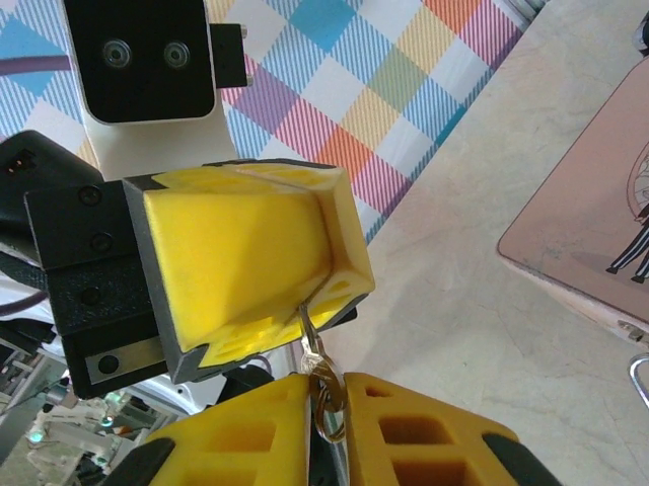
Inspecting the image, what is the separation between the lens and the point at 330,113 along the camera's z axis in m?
0.737

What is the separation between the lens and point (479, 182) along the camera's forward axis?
0.537 m

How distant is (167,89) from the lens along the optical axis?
13.3 cm

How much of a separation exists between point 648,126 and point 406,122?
1.791 ft

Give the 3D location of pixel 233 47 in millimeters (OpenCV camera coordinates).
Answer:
(-31, -72, 144)

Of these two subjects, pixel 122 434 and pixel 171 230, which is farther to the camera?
pixel 122 434

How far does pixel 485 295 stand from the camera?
0.409 m

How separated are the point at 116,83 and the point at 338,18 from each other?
67.6cm

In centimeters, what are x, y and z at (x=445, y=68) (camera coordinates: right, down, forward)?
(23.8, -33.4, 75.0)

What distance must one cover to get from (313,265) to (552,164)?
451mm

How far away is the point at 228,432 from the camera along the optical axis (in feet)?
0.238

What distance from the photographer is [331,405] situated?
0.087 metres

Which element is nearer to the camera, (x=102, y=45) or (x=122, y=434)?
(x=102, y=45)

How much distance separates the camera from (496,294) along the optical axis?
39.6 cm

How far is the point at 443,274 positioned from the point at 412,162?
1.180ft

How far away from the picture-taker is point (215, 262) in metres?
0.076

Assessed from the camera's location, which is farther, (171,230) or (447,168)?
(447,168)

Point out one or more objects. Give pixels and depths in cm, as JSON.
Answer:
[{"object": "key", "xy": [316, 354], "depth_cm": 8.8}]
